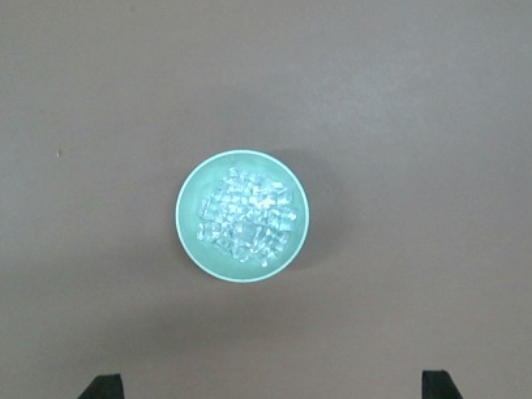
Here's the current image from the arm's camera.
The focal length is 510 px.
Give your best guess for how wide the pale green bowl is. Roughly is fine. 13cm
